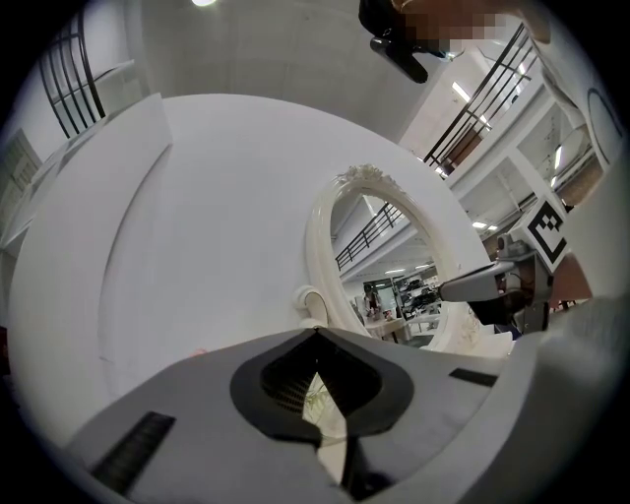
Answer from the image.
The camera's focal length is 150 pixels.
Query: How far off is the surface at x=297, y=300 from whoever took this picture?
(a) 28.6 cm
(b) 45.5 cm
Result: a
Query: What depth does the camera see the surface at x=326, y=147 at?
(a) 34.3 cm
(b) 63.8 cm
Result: b
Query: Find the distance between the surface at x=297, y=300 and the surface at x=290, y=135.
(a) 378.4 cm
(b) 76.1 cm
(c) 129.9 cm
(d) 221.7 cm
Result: b
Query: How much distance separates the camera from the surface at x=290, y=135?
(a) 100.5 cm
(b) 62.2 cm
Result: b
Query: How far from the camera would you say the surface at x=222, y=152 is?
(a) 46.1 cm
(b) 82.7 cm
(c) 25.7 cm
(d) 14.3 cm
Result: a
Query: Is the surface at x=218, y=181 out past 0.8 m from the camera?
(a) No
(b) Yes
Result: a
